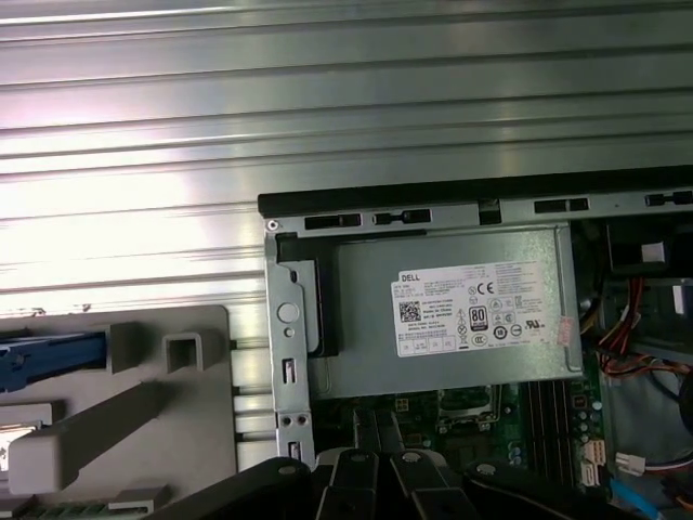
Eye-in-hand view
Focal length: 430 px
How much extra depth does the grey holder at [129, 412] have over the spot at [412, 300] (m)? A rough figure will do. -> 0.10 m
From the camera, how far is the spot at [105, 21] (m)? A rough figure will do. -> 0.38 m
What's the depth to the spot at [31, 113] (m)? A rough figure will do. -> 0.38 m
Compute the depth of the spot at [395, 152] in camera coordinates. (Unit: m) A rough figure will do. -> 0.38 m
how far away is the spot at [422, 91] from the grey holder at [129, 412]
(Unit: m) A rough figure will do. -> 0.36 m
